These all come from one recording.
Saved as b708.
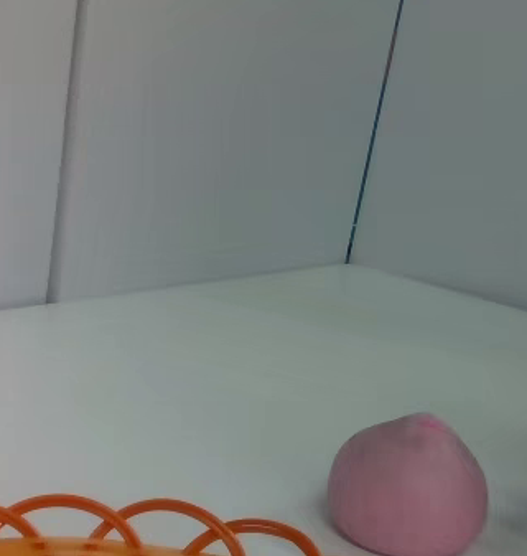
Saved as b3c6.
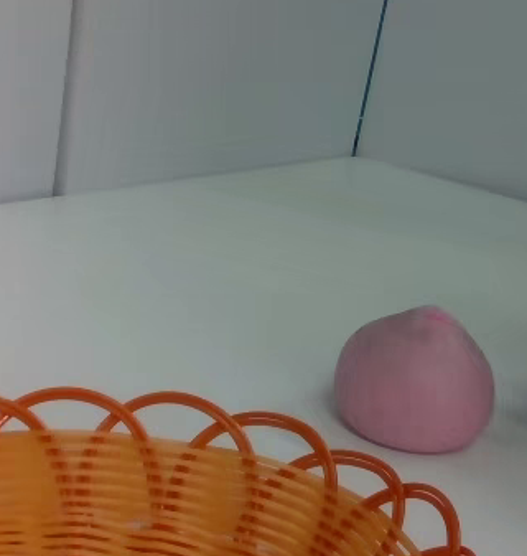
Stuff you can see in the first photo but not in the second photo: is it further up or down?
up
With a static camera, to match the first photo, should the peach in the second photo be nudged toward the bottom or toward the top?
toward the bottom
